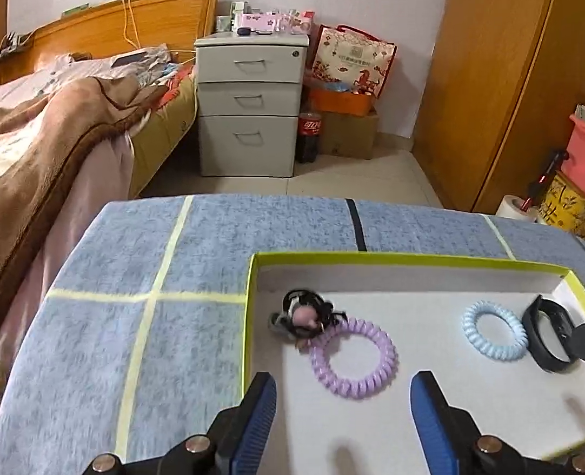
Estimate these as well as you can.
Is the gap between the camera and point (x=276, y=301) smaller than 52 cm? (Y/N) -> Y.
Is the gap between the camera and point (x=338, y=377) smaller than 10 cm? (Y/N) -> N.
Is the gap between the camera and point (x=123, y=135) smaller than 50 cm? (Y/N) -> N.
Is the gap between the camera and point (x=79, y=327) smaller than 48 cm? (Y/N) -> Y.
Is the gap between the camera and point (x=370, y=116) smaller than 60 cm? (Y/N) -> N.
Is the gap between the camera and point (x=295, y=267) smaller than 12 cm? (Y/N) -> N.
